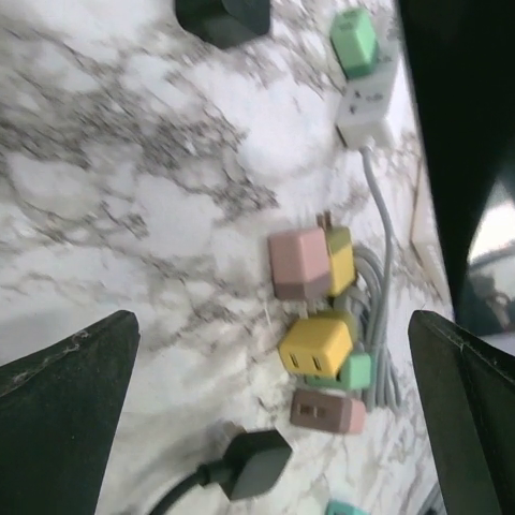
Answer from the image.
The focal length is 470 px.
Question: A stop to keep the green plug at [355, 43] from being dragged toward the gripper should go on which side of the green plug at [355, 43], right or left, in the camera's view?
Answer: left

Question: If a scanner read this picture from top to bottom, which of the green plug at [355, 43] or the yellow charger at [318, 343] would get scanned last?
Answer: the yellow charger

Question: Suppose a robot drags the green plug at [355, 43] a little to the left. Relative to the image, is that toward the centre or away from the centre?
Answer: toward the centre

